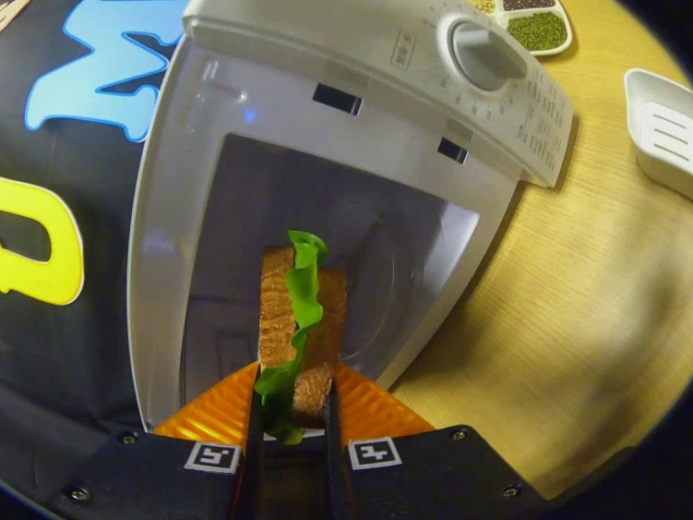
(1) Which one is deeper in the image, point (x=443, y=403) or point (x=118, y=334)?
Solution: point (x=118, y=334)
(2) Quick check: how far is point (x=387, y=81) from point (x=136, y=413)? Use inches. Leave out the unit.
Solution: 32.7
(3) Identify the one closer to the camera: point (x=136, y=413) or point (x=387, y=81).
Solution: point (x=387, y=81)
(4) From where this photo was taken, how far away is point (x=75, y=89)? Use inches. Leave out the unit.
Solution: 9.7
(5) Would you say point (x=484, y=67) or point (x=401, y=135) is farther from the camera?
Solution: point (x=401, y=135)
